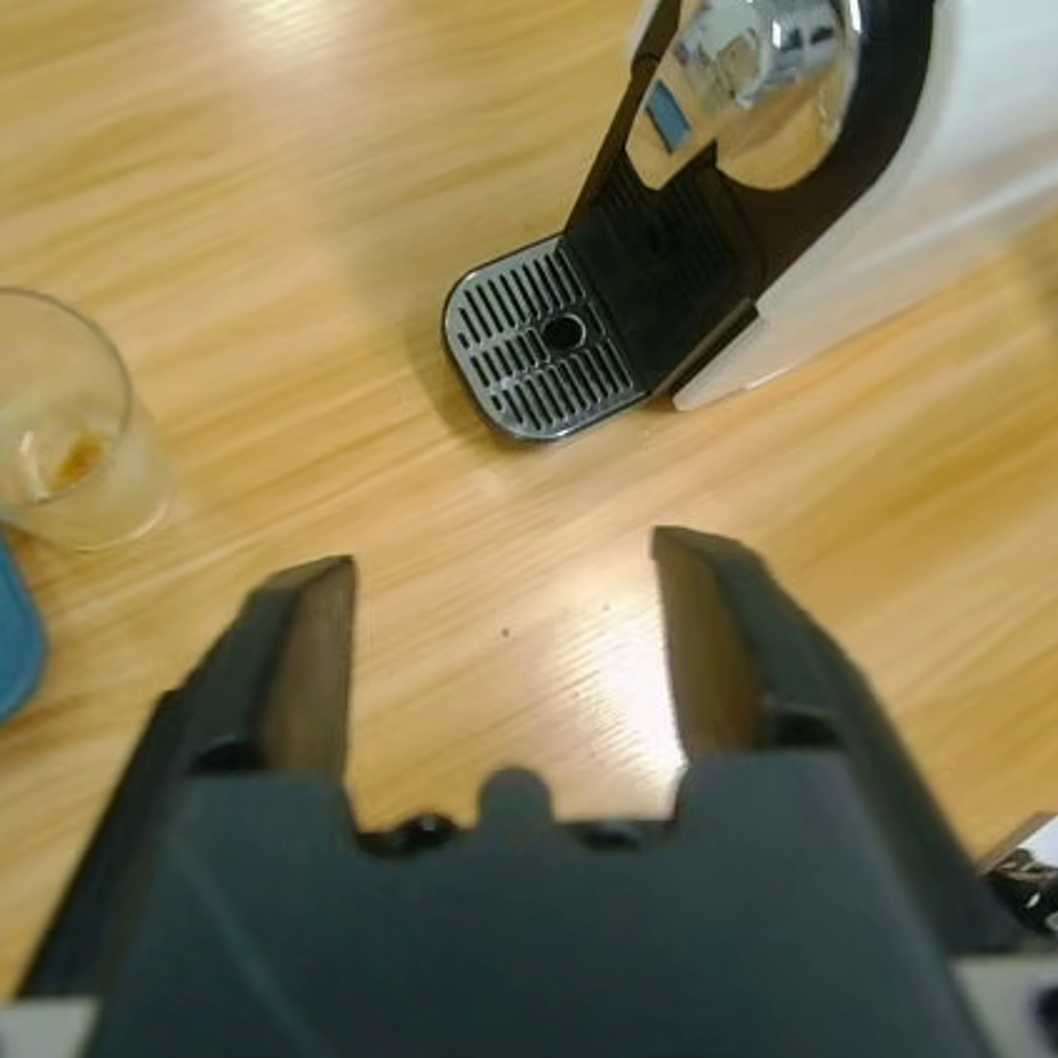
> Is the drip tray at (539, 358) narrow enough to fit between gripper fingers opened all the way to 16 cm?
Yes
> would the drip tray at (539, 358) travel farther from the camera or closer to it on its way to the coffee machine at (829, 138)?
Closer
> Would a person carrying the coffee machine at (829, 138) over to the drip tray at (539, 358) have to move it toward the right or the left side of the photo?
Left
> Tell me if the coffee machine at (829, 138) is up or down from the drip tray at (539, 358) in this photo.
Up
